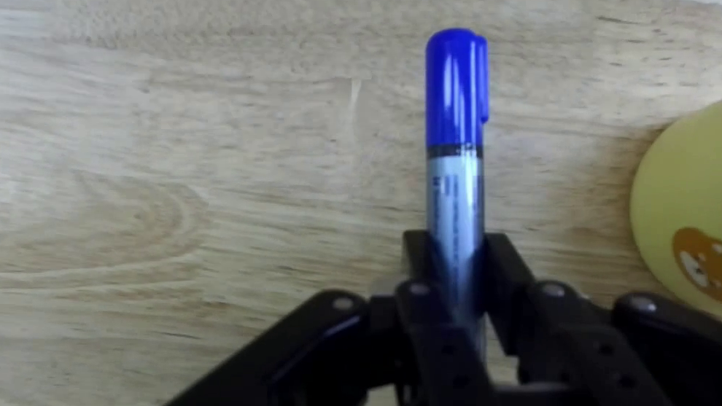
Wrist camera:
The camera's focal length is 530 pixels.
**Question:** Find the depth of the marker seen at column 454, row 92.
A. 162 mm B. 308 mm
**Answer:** A

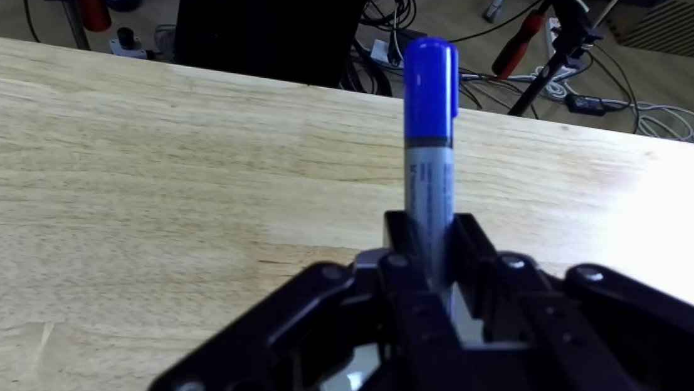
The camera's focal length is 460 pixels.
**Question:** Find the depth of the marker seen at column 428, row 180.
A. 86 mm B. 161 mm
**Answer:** B

